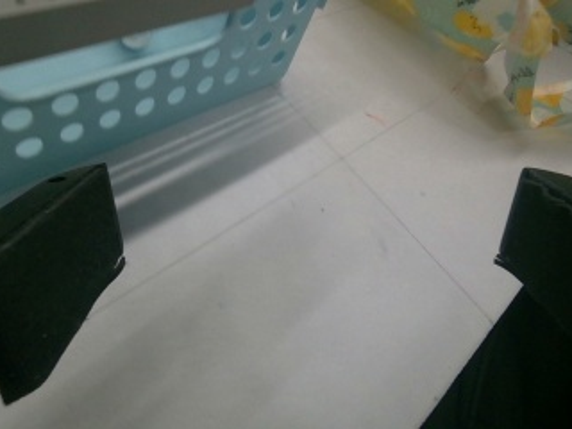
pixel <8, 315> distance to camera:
2.3 inches
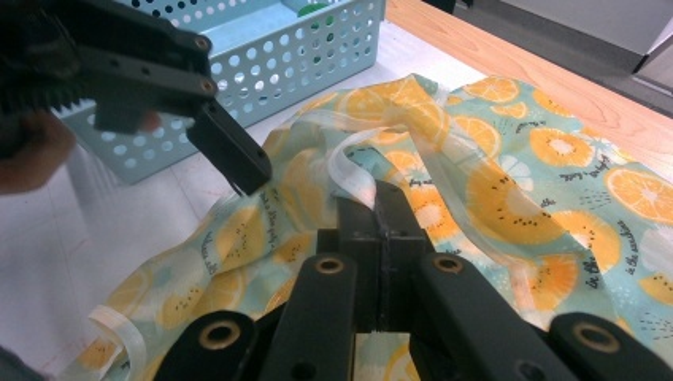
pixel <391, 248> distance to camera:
3.1 inches
